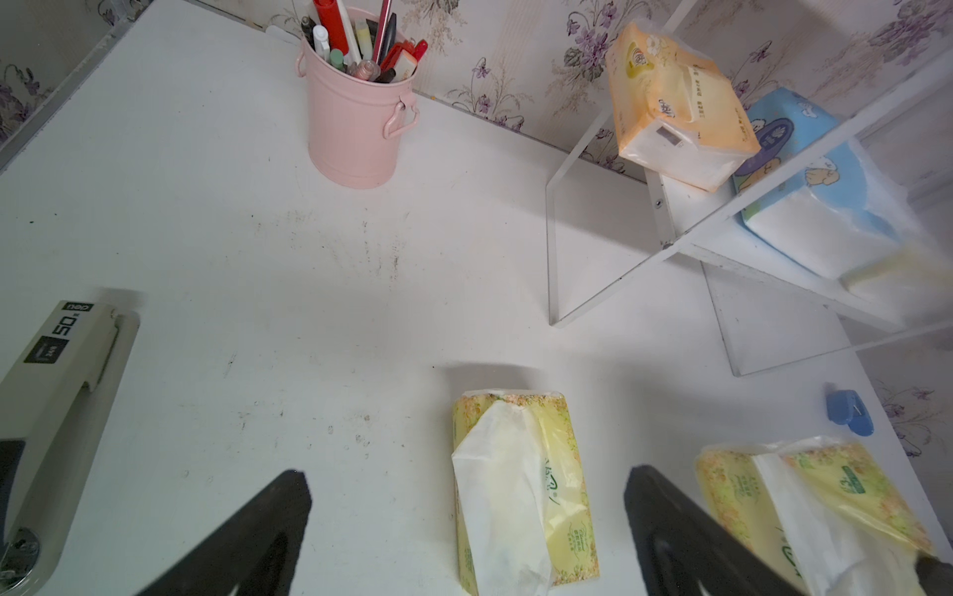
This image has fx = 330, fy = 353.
Side offset from my fingertips to the grey stapler at (91, 350)?
Maybe 23.4 cm to the left.
By how much should the gripper move forward to bring its tips level with the grey stapler at (91, 350)?
Estimated 10.6 cm.
